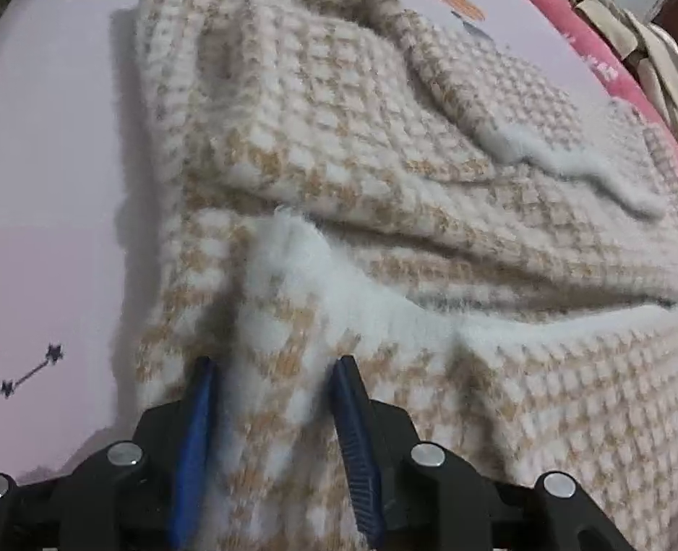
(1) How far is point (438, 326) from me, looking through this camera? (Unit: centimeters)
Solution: 13.7 cm.
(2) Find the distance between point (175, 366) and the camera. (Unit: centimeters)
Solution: 10.8 cm.
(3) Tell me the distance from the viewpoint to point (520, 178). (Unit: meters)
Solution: 0.186 m.
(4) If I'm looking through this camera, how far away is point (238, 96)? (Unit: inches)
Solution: 5.3 in.
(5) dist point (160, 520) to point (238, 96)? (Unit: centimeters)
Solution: 12.3 cm.
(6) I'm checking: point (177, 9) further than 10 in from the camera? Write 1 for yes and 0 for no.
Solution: 0
